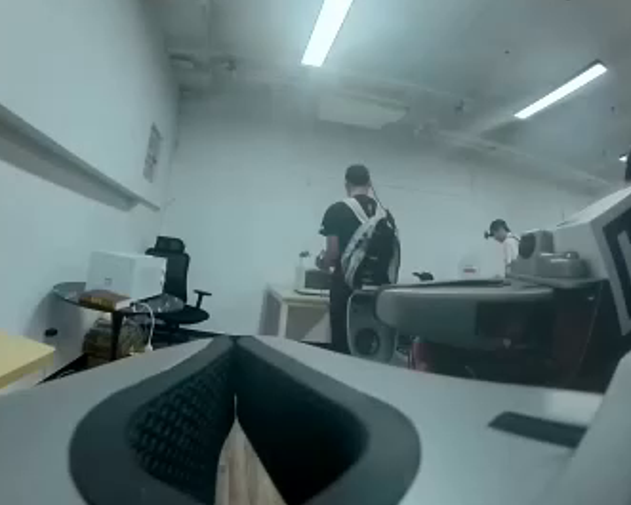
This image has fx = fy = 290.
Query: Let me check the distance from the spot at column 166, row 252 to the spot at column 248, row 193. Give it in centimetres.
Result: roughly 118.3 centimetres
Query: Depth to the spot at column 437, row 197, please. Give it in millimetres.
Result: roughly 3907 millimetres
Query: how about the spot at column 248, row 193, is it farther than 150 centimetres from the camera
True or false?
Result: true
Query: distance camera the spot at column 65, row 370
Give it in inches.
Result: roughly 58.0 inches
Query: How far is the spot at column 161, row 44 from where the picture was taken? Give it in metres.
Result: roughly 1.940 metres
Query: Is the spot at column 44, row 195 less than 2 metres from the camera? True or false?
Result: true
